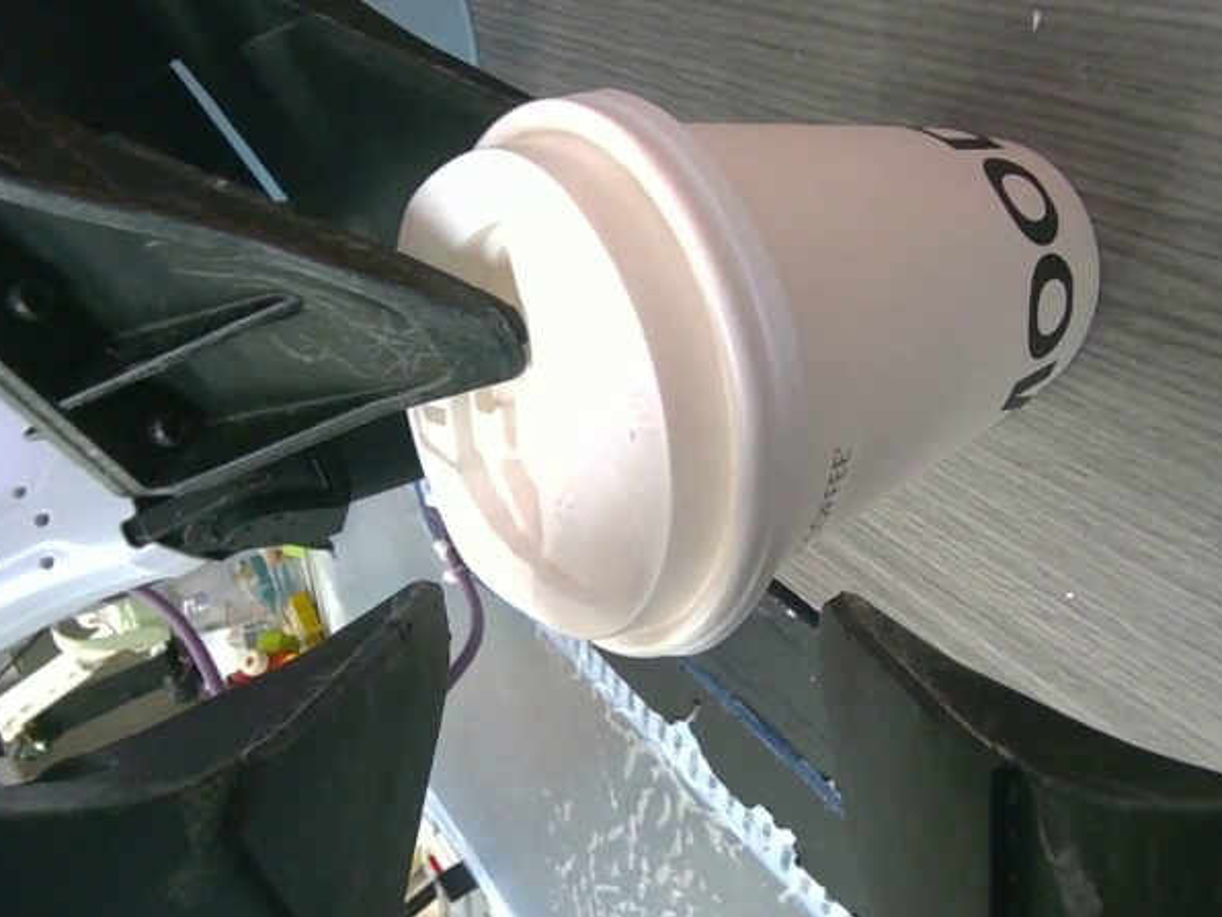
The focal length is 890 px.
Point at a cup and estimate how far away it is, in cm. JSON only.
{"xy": [802, 292], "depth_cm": 11.9}
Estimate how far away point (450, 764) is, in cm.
69.3
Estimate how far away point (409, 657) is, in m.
0.125
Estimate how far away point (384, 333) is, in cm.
14.1
